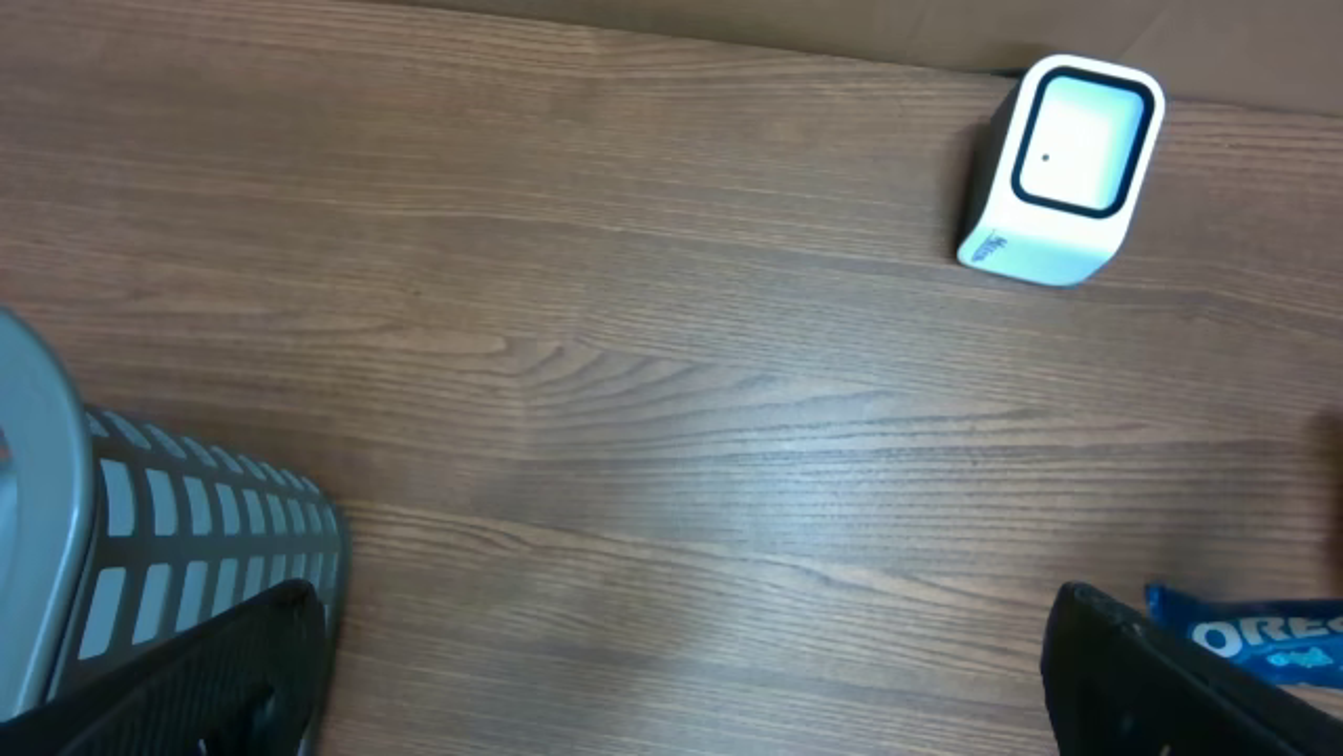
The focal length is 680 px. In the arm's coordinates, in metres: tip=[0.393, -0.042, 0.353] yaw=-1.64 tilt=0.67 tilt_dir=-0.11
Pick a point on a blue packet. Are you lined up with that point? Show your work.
Blue packet: at (1274, 637)
Going straight down, the gripper lands at: (655, 550)
Offset right in the image ≈ 0.327 m
Offset up in the image ≈ -0.042 m
Image right, in the arm's axes = (cos(yaw), sin(yaw)) = (cos(-1.64), sin(-1.64)) = (-0.069, -0.998)
Image up, in the arm's axes = (-sin(yaw), cos(yaw)) = (0.998, -0.069)
Move = offset right × image right + offset up × image up = 0.327 × (-0.069, -0.998) + (-0.042) × (0.998, -0.069) = (-0.064, -0.323) m
Goal = tip + move = (0.393, -0.042) + (-0.064, -0.323) = (0.329, -0.365) m
Length of the move = √((-0.064)² + (-0.323)²) = 0.329 m
Lined up (within 0.02 m)? 0.329 ≥ 0.02, so no
